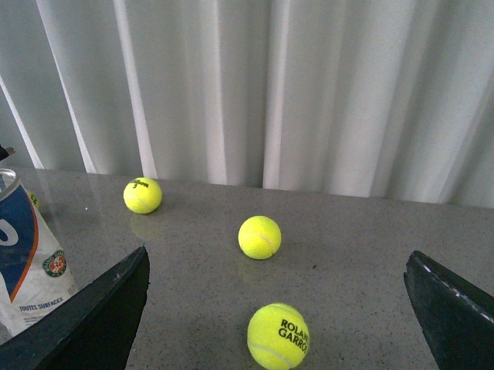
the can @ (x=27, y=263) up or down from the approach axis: Down.
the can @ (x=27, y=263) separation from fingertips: 24.1 cm.
